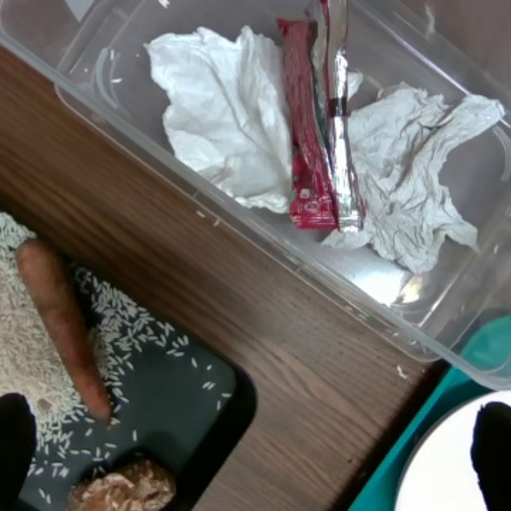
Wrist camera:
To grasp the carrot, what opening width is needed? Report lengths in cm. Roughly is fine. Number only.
2
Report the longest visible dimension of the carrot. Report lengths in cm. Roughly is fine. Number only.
12
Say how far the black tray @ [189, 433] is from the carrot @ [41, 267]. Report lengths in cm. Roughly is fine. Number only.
14
